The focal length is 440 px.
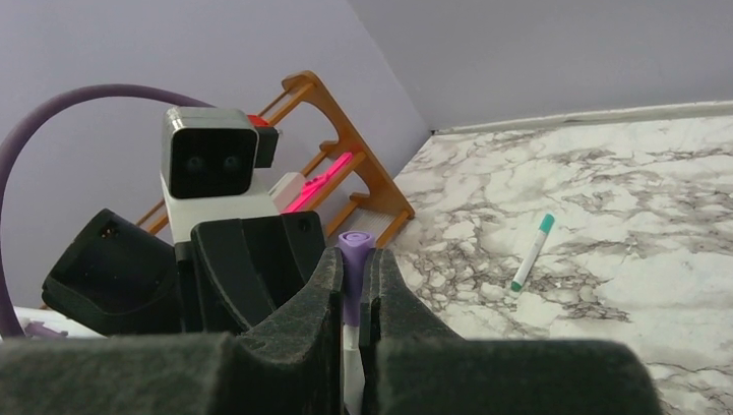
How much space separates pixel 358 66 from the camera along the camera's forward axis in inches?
36.37

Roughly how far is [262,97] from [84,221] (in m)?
0.35

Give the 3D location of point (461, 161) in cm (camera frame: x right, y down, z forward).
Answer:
(18.0, -8.8, 83.0)

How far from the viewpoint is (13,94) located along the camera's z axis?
2.026 ft

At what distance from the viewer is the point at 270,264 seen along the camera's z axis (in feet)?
0.71

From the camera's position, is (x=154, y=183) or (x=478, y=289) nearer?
(x=478, y=289)

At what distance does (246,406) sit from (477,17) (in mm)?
794

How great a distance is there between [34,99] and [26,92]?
0.01m

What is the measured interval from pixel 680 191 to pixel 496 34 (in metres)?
0.39

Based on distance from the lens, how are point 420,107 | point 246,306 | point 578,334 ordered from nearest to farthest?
point 246,306 → point 578,334 → point 420,107

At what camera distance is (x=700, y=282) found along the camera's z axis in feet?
1.34

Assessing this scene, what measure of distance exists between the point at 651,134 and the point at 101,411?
70.6 cm

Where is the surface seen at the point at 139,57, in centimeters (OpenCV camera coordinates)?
(-35.7, -23.6, 70.0)

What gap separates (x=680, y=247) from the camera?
445 mm

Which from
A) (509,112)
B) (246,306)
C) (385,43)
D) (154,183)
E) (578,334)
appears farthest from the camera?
(385,43)

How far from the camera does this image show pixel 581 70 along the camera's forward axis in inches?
26.61

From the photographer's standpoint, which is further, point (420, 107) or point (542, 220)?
point (420, 107)

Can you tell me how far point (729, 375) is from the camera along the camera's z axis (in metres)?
0.34

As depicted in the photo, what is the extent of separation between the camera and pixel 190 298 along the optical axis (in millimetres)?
216

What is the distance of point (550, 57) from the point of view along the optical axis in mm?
694

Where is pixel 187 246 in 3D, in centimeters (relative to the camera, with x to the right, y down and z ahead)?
(-8.4, 1.8, 21.1)

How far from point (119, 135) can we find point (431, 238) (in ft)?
1.68

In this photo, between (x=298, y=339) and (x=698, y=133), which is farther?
(x=698, y=133)
